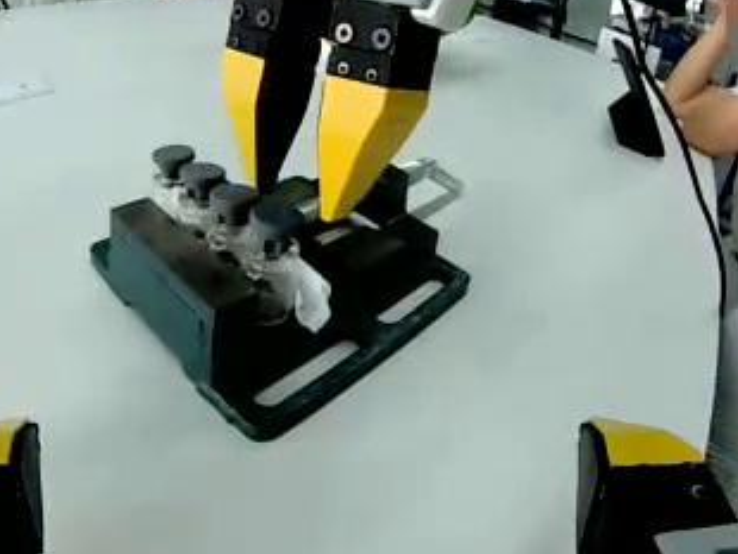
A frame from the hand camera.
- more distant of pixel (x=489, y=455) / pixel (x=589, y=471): pixel (x=489, y=455)
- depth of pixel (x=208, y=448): 16.3 centimeters
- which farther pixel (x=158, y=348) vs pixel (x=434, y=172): pixel (x=434, y=172)
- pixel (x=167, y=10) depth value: 82.0 centimeters
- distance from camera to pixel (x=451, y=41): 100.2 centimeters
